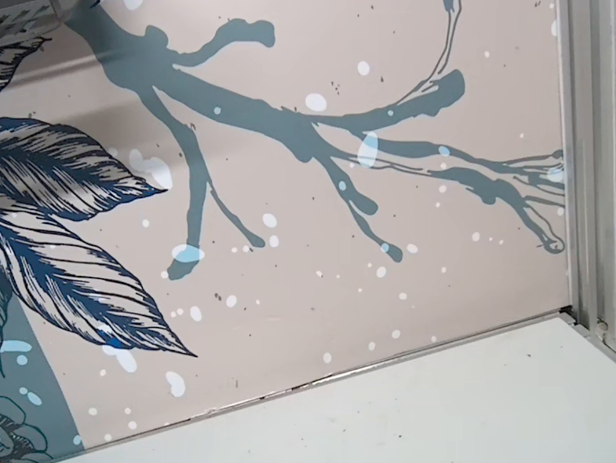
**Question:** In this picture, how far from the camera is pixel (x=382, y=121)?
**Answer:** 20.4 inches

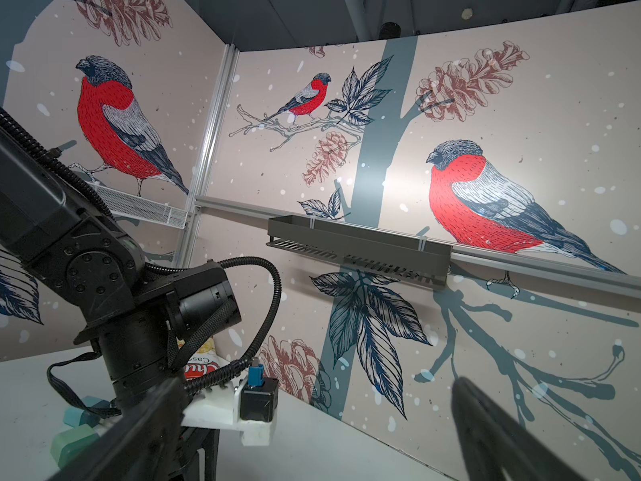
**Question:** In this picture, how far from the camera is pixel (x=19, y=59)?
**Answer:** 20.7 inches

